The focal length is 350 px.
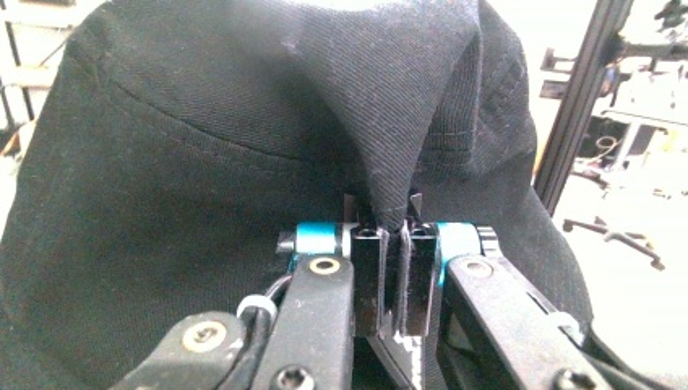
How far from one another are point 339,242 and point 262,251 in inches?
1.43

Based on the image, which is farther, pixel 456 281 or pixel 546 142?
pixel 546 142

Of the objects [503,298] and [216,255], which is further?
[216,255]

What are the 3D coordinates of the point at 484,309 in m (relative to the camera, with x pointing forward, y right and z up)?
(0.063, 0.025, -0.021)

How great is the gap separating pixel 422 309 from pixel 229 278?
60 millimetres

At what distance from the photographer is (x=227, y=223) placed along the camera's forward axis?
109mm

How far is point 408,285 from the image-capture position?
0.295ft

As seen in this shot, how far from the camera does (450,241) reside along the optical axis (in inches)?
3.44

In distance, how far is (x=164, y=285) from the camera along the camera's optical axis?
111mm

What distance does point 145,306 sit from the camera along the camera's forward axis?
0.110 m

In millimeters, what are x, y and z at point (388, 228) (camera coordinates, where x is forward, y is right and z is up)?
(88, 11, -8)

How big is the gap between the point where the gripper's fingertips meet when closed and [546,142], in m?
1.445

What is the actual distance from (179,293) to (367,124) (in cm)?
7.9

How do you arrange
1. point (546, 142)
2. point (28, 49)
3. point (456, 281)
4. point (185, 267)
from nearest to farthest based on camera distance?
point (456, 281) < point (185, 267) < point (546, 142) < point (28, 49)

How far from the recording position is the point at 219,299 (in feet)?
0.362

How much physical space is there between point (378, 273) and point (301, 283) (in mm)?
23

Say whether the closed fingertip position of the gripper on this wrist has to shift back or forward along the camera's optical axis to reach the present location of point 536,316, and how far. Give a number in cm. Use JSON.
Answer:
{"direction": "back", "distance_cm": 5.2}

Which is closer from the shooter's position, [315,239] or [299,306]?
[299,306]

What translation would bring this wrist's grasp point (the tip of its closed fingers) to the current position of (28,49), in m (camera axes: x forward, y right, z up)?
(2.342, -2.224, 1.026)

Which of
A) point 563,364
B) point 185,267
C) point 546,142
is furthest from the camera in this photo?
point 546,142

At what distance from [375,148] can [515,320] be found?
0.047 meters

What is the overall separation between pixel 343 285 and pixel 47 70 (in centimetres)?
311.1

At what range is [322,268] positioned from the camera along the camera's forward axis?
0.077 meters

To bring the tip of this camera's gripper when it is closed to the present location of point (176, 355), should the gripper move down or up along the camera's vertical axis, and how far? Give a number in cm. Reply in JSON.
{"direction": "down", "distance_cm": 1.8}

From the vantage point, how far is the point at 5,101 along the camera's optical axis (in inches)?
90.96

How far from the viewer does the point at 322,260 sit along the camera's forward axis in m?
0.078

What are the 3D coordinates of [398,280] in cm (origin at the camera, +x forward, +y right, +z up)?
(9.1, 1.4, -2.2)
